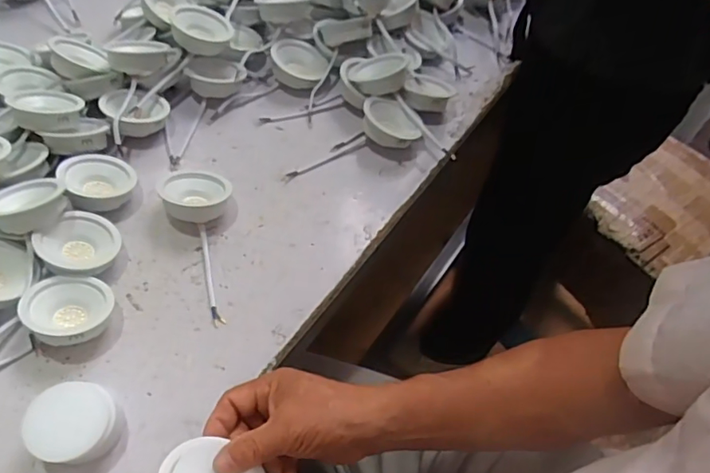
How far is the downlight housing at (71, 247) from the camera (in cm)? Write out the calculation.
Endpoints: (31, 242), (122, 242)
Physical span ≈ 8.4 cm
Span in pixels = 122 − 31 = 91 px
Focal length ≈ 530 px
Depth = focal length × physical span ÷ span in pixels = 530 × 8.4 ÷ 91 = 48.9 cm
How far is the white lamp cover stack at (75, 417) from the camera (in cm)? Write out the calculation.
Endpoints: (20, 426), (118, 426)
Physical span ≈ 7.4 cm
Span in pixels = 118 − 20 = 98 px
Depth = focal length × physical span ÷ span in pixels = 530 × 7.4 ÷ 98 = 40.0 cm
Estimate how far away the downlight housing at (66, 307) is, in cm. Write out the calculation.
Endpoints: (16, 310), (113, 310)
Physical span ≈ 8.3 cm
Span in pixels = 113 − 16 = 97 px
Depth = focal length × physical span ÷ span in pixels = 530 × 8.3 ÷ 97 = 45.4 cm
